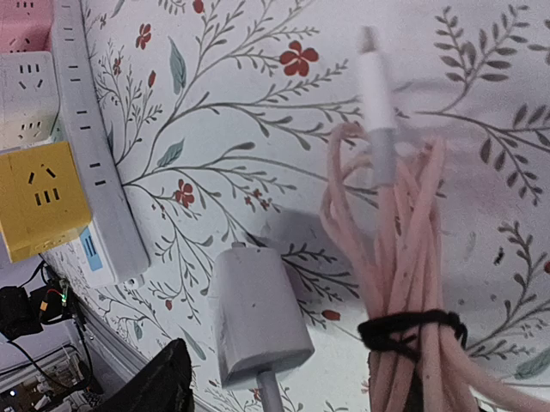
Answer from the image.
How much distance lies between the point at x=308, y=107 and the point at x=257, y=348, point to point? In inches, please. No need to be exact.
Around 3 in, point to point.
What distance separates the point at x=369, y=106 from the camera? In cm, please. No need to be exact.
Estimated at 9 cm.
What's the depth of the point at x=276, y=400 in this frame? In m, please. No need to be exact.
0.08 m from the camera.
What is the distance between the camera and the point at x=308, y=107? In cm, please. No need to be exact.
Somewhere near 10 cm.
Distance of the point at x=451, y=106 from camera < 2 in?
no
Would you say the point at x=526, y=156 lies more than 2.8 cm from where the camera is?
yes
